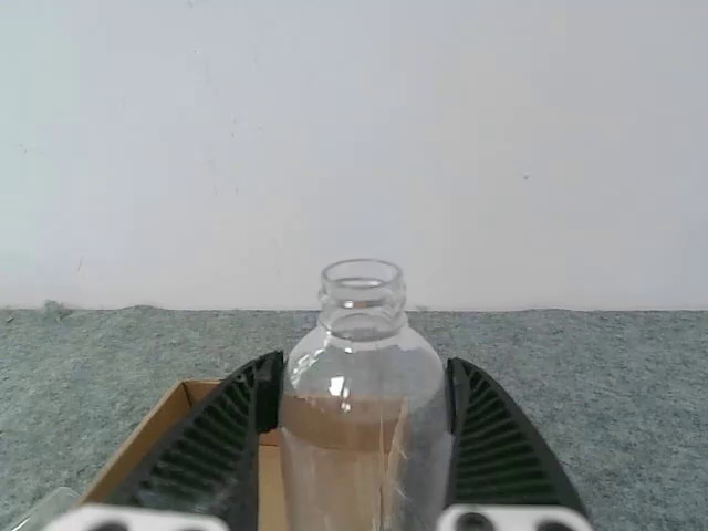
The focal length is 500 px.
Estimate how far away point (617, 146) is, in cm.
42.1
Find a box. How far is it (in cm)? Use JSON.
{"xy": [185, 393], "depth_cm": 33.4}
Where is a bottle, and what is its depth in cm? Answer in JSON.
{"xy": [367, 439], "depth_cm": 11.1}
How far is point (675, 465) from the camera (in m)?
0.309
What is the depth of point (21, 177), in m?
0.512
